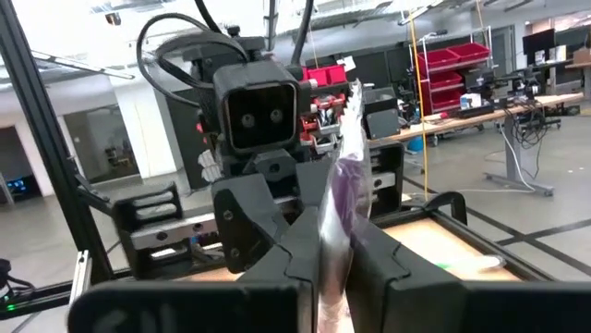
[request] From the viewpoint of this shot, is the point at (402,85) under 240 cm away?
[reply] No.
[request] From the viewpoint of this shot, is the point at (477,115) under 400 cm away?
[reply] Yes.
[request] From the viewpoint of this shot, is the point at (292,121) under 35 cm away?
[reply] Yes.
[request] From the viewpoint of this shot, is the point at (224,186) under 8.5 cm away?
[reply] No.
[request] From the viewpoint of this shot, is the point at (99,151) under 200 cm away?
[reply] No.
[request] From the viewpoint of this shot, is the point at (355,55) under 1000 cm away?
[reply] Yes.
